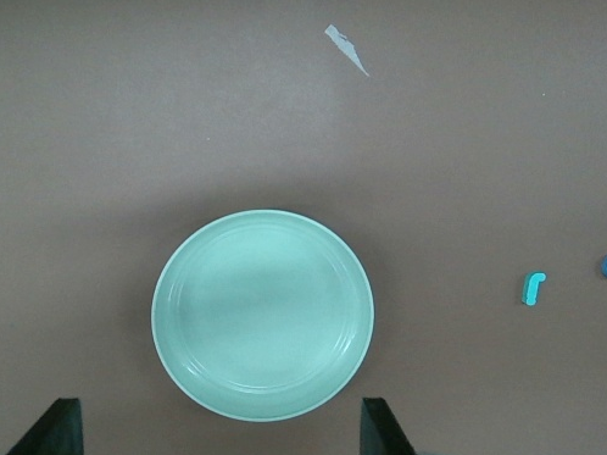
Input: Is the round mint-green plate at pixel (263, 306) narrow enough to fit between fingers that open to 0.08 m? True or false?
Output: false
Input: The paper scrap won't move. To reach it, does the round mint-green plate at pixel (263, 306) go up or down in the image?
Output: up
